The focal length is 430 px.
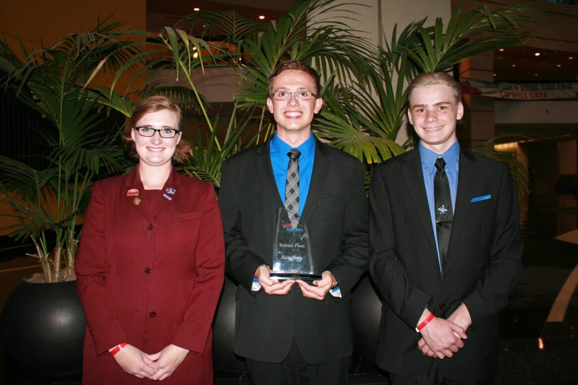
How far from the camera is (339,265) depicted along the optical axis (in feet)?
6.16

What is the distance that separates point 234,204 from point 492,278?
118 cm

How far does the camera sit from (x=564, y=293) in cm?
523

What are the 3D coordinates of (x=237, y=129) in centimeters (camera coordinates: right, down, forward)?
(-37, -45, 310)

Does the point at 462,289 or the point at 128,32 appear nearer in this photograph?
the point at 462,289

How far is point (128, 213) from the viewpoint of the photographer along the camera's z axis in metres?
1.81

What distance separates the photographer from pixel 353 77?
4.70 m

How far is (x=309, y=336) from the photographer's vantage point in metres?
1.85

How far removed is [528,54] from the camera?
18084 millimetres

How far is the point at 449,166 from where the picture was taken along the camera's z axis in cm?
197

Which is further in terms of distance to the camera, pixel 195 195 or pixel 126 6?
pixel 126 6

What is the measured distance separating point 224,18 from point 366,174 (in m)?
1.71

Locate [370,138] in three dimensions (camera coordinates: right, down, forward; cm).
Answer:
(55, -36, 289)

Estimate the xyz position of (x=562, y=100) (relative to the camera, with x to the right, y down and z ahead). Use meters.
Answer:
(11.63, -3.93, 18.34)

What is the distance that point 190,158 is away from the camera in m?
3.04

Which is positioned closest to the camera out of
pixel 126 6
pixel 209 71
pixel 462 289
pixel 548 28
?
pixel 462 289

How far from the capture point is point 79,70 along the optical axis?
3.18 m

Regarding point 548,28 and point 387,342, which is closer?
point 387,342

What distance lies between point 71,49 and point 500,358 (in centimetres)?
397

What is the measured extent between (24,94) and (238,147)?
1597 millimetres

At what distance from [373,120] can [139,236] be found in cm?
279

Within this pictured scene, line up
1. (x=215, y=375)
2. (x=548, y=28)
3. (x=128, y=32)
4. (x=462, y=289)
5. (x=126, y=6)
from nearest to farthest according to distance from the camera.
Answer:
(x=462, y=289)
(x=128, y=32)
(x=215, y=375)
(x=126, y=6)
(x=548, y=28)

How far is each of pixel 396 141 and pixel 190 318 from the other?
11.5 feet
